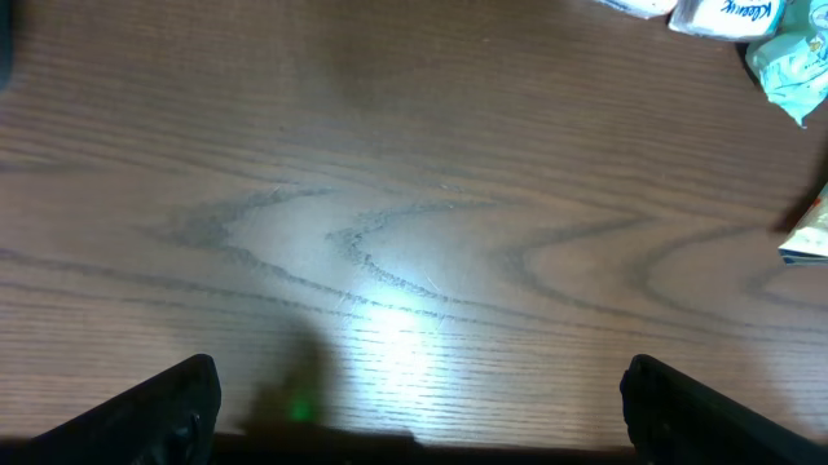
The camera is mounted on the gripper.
Where is the teal packet at <785, 58> vertically relative to where my hand is pointing, in the wrist camera image? Answer in inches. -> 2.2 in up
Moving forward 17 in along where it's aimed, does the hand stay short of the teal packet at <785, 58>? -> no
can u tell if the teal packet at <785, 58> is left or right of gripper -> right
